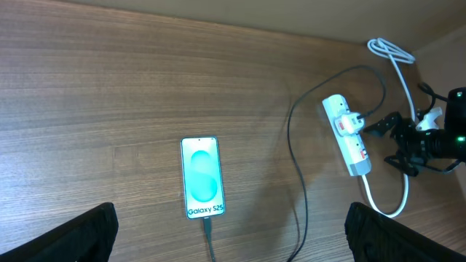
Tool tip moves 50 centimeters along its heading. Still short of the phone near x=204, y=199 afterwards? No.
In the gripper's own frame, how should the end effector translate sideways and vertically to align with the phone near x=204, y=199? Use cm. Left: 5.2 centimeters, down: 22.5 centimeters.
